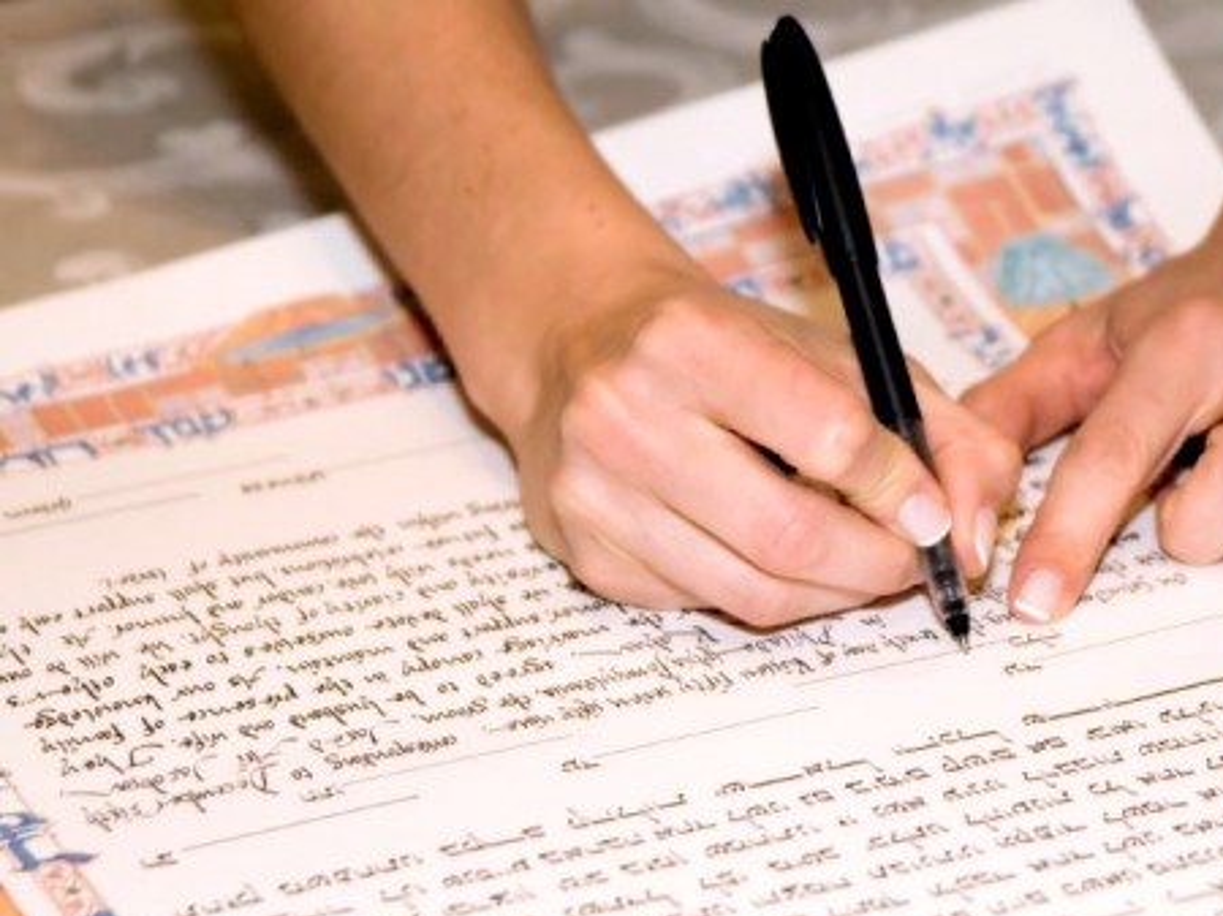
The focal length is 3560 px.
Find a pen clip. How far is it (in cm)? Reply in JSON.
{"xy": [789, 118], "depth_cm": 70.1}
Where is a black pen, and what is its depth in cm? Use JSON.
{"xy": [852, 262], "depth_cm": 70.0}
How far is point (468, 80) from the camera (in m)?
0.800
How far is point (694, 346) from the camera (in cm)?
69.4
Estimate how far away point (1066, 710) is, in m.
0.695
